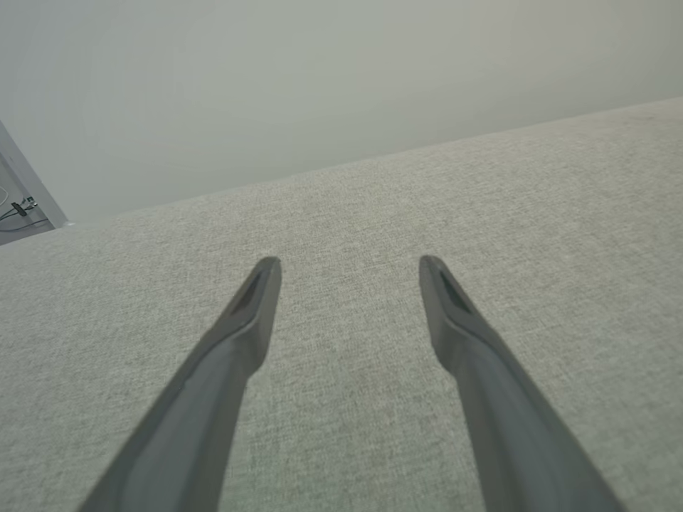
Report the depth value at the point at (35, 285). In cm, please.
Looks like 21.6 cm.
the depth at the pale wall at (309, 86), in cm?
The pale wall at (309, 86) sits about 46.3 cm away.
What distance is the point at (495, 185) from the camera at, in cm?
Around 22.9 cm.
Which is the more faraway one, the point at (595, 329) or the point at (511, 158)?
The point at (511, 158) lies farther out.
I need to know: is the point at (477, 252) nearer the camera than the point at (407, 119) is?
yes
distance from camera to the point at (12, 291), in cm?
Maybe 21.6 cm.
